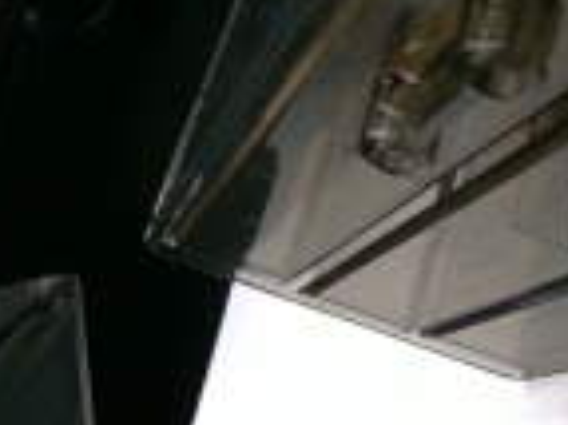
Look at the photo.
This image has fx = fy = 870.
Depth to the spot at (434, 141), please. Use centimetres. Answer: The camera is 11.1 cm from the spot at (434, 141).
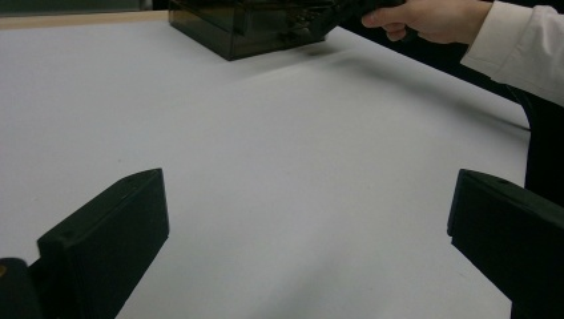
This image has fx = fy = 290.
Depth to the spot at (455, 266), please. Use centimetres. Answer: The camera is 20.3 cm from the spot at (455, 266).
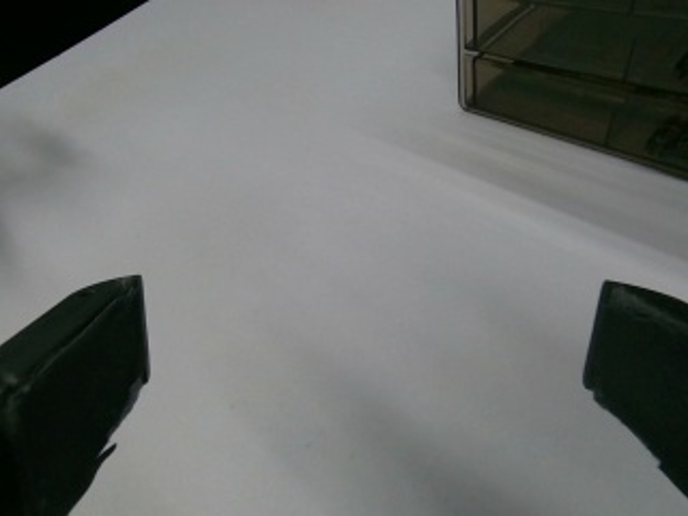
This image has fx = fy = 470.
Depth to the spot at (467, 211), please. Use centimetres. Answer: The camera is 22.4 cm from the spot at (467, 211).
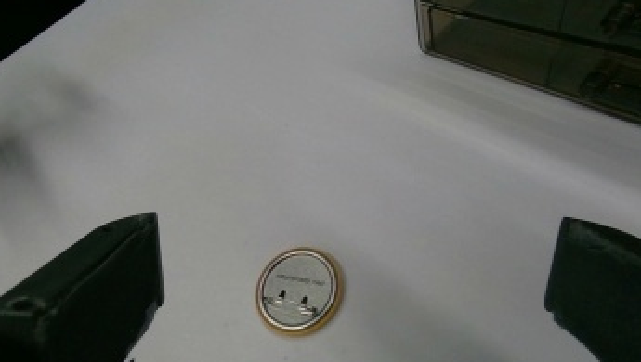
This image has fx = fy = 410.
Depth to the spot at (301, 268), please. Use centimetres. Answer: The camera is 20.2 cm from the spot at (301, 268).
